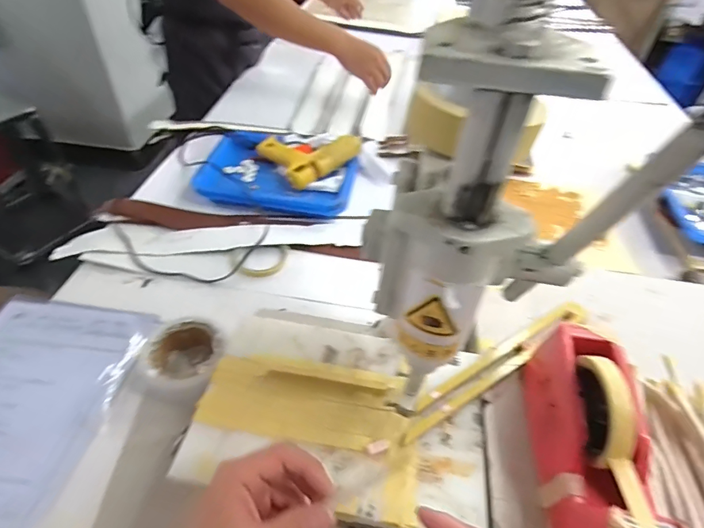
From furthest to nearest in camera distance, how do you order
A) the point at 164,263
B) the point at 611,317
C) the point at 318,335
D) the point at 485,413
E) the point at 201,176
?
the point at 201,176, the point at 164,263, the point at 611,317, the point at 318,335, the point at 485,413

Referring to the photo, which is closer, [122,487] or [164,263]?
[122,487]

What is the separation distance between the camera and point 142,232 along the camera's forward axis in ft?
2.245

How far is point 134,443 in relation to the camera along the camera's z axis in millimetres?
462

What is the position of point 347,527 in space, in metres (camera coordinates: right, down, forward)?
(-0.004, 0.265, 0.423)

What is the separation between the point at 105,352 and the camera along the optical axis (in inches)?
20.71

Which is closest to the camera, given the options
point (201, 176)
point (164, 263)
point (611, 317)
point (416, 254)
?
point (416, 254)

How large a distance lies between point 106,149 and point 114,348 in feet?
4.975

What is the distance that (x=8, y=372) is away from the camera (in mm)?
500

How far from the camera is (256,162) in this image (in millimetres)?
830

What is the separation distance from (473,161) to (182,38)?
0.992 m

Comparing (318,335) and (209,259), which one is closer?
(318,335)

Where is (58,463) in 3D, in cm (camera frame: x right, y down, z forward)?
(-31.0, 21.0, 44.3)

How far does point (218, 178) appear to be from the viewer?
2.449ft

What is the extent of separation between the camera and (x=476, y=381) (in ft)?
1.555

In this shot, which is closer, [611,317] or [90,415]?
[90,415]

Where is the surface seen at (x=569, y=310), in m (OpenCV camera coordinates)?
(0.281, 0.061, 0.543)

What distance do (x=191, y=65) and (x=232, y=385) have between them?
0.869m

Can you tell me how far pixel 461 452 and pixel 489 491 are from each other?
0.134ft

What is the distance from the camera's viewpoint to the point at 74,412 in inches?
18.68

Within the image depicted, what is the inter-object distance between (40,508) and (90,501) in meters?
0.044

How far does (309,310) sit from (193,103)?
2.426 feet

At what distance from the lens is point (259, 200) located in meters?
0.738
